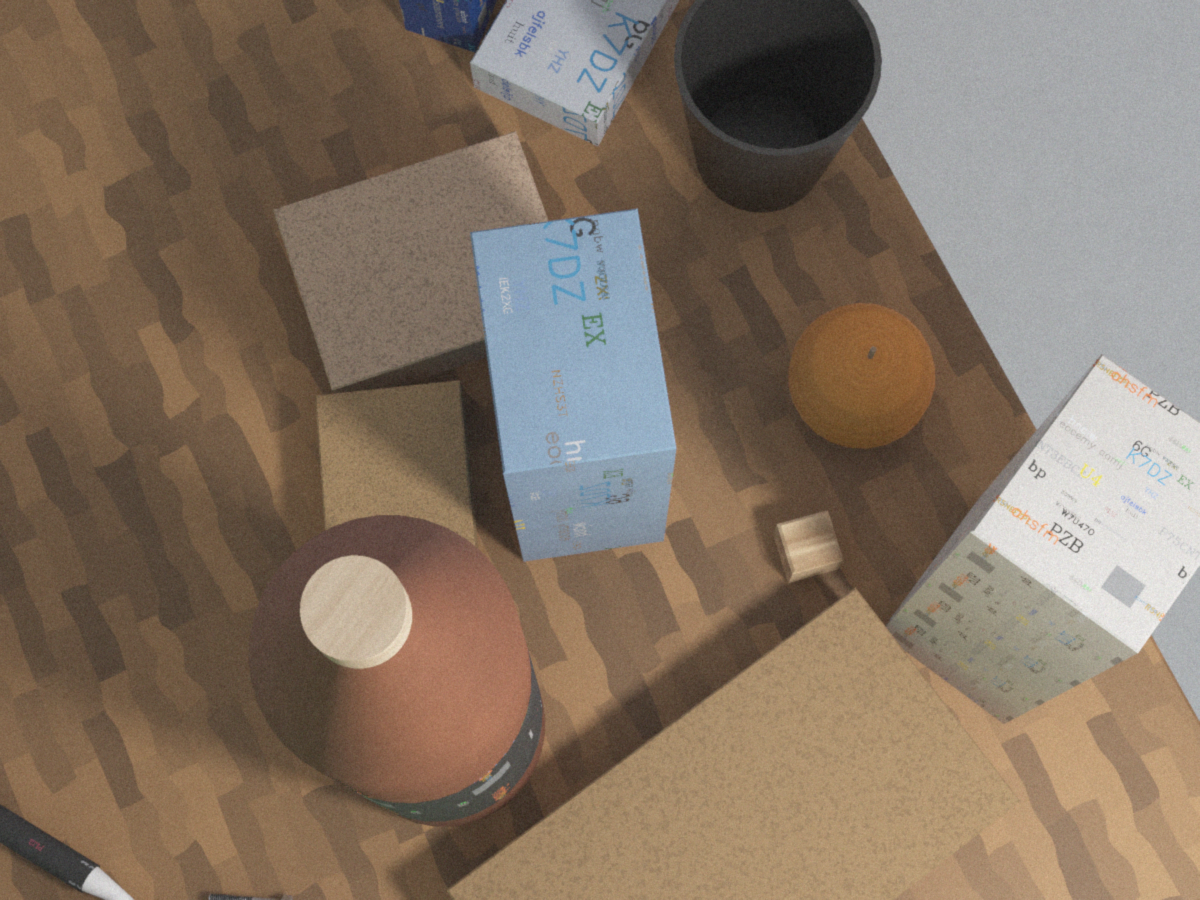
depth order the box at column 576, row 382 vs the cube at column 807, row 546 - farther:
The cube.
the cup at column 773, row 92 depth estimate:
36 inches.
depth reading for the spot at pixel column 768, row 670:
32 inches.
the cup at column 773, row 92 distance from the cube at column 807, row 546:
9 inches.
